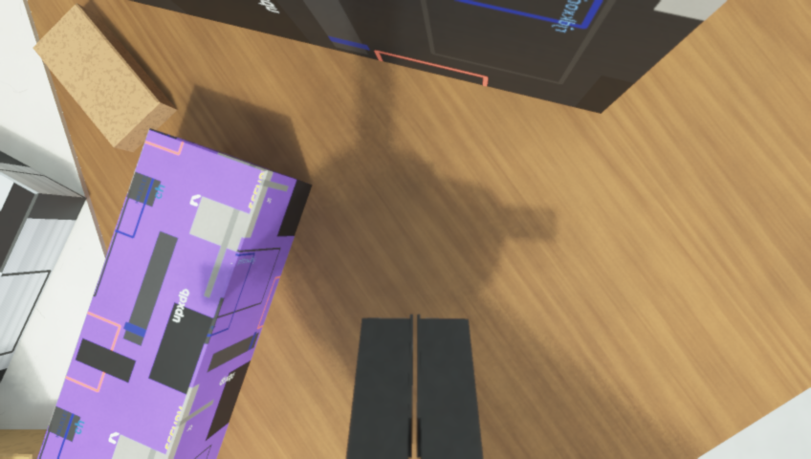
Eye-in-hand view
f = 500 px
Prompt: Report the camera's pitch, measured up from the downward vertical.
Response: 7°

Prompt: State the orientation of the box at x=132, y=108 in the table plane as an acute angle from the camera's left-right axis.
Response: 49°

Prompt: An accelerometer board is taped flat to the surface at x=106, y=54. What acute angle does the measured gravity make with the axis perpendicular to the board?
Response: 0°

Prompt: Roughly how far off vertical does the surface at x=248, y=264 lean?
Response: 0°

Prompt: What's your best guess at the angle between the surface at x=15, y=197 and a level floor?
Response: 0°

